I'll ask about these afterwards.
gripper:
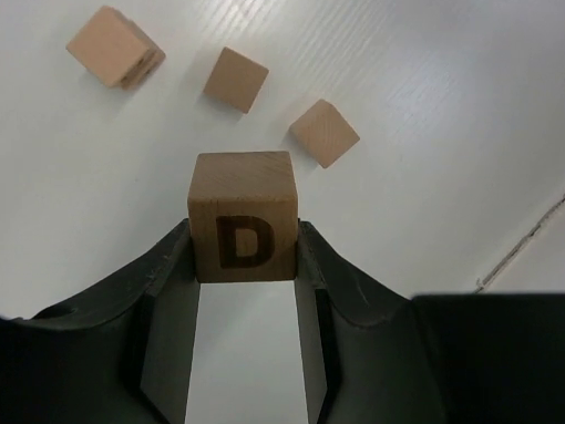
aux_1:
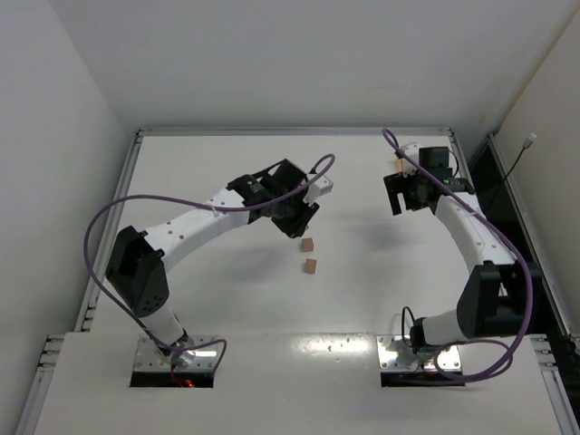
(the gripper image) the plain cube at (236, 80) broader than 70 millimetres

no

